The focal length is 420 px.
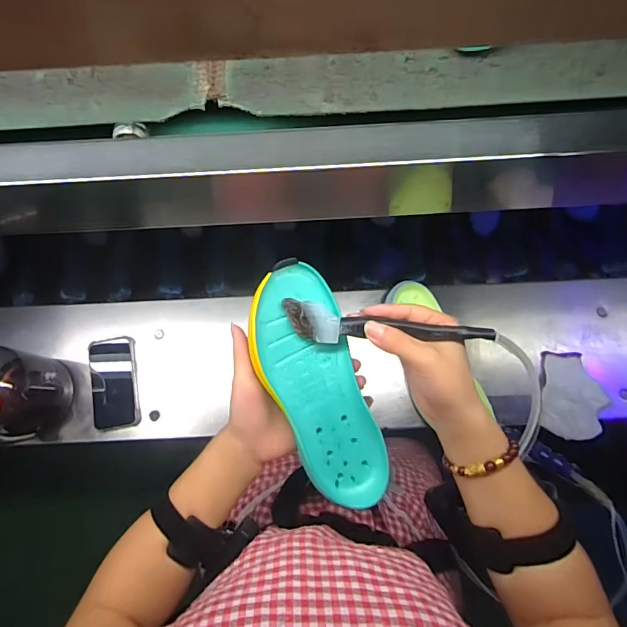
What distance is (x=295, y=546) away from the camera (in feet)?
1.148

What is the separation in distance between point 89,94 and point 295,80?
19.0 centimetres

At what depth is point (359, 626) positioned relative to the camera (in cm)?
27.3

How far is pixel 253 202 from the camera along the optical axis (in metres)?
0.823

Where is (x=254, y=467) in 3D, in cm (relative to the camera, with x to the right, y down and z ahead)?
(-5.5, 14.0, 39.0)

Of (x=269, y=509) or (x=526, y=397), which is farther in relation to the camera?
(x=526, y=397)

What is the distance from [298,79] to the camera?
1.227ft

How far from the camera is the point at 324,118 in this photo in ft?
1.210

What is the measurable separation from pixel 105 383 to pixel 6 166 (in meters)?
0.580

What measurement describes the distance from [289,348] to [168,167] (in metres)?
0.189

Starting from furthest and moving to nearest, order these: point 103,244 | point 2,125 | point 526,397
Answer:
1. point 103,244
2. point 526,397
3. point 2,125

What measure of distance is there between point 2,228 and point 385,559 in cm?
67.6

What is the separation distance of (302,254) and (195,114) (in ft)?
1.574

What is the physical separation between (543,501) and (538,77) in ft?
1.203

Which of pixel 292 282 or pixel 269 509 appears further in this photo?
pixel 269 509

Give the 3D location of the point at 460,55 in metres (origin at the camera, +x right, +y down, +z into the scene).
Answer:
(0.135, -0.239, 0.386)

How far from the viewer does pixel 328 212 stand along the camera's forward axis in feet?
2.728

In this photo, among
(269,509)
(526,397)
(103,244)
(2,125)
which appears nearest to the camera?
(2,125)

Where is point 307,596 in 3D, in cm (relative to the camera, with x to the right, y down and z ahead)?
(-0.5, 19.0, 29.5)

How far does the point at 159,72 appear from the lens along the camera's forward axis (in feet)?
1.217

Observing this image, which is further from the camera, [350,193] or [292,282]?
[350,193]

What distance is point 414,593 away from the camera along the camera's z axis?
0.308 m

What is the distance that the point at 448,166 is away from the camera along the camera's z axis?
0.774 meters
